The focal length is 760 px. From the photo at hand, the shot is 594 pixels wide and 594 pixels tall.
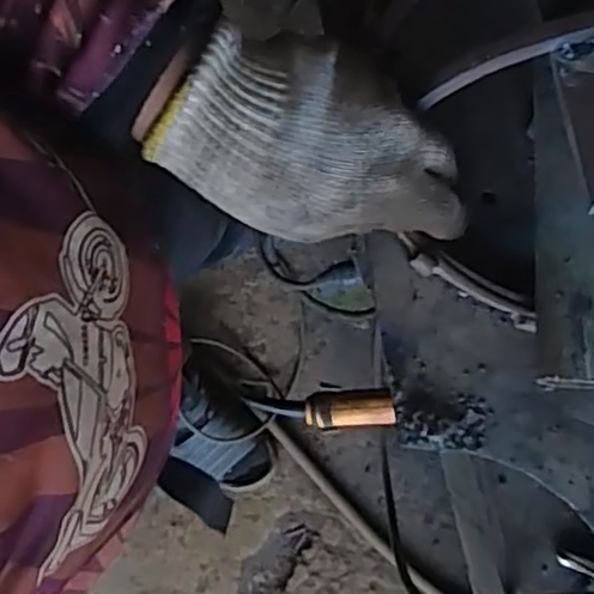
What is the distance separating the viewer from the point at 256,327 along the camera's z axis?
4.038 feet

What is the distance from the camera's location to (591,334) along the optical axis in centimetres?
32.9

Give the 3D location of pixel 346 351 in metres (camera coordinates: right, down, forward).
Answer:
(0.078, 0.082, 1.209)

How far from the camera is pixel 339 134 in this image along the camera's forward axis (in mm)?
305

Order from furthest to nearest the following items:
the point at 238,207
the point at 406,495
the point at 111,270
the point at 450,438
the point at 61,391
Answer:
the point at 406,495 > the point at 450,438 > the point at 238,207 > the point at 111,270 > the point at 61,391

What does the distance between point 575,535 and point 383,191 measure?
19.48 inches

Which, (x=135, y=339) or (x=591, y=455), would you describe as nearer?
(x=135, y=339)

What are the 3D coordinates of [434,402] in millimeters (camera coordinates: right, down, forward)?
(68, 51, 384)

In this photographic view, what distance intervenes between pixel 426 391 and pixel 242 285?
2.867ft

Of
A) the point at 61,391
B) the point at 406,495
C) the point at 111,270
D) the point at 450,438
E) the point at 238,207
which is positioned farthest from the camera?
the point at 406,495

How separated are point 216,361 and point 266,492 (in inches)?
8.35

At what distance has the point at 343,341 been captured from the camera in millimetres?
1214

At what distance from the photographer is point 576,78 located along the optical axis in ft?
1.025

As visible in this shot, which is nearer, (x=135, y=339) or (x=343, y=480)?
(x=135, y=339)

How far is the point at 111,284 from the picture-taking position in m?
0.289

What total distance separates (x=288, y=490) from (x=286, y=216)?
0.937m

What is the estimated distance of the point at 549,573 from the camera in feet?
2.213

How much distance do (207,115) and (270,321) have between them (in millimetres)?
941

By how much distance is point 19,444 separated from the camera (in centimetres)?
24.6

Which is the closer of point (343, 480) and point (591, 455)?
point (591, 455)

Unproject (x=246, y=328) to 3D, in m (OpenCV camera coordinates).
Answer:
(-0.080, 0.048, 1.231)

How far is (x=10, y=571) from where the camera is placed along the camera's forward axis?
0.269m

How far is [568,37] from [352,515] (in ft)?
3.219
